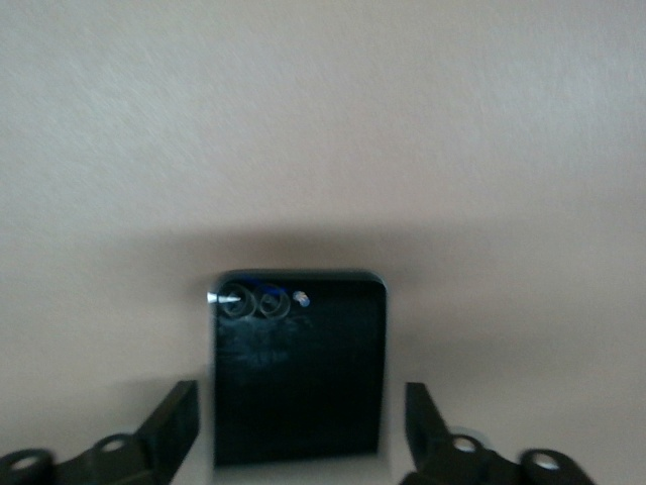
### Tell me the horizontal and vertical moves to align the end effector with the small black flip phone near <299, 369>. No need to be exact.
left 0 mm / up 15 mm

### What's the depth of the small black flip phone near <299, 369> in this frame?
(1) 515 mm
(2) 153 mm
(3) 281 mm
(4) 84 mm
(2)

